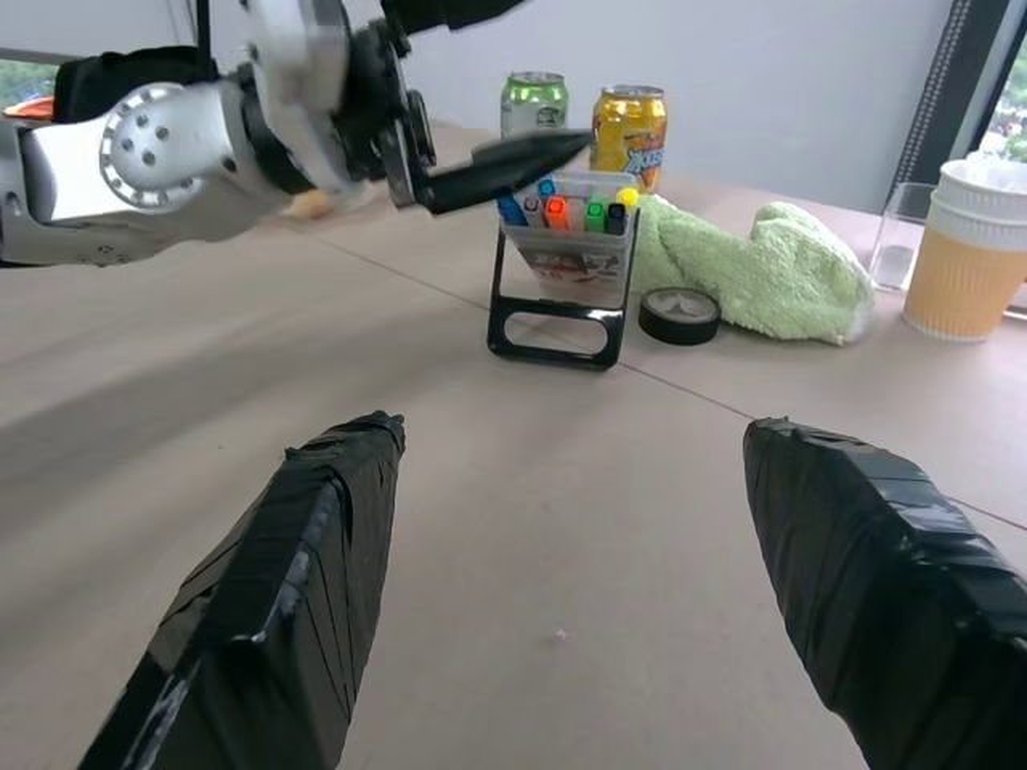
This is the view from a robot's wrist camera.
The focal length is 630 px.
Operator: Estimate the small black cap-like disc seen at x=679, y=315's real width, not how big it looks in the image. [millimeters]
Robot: 47
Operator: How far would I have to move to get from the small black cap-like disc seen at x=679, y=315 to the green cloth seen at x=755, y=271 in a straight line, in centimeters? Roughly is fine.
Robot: 5
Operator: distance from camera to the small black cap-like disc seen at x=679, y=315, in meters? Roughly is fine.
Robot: 0.37
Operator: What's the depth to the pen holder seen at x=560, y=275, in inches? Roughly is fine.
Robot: 15
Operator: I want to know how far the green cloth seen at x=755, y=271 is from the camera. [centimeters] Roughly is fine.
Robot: 38
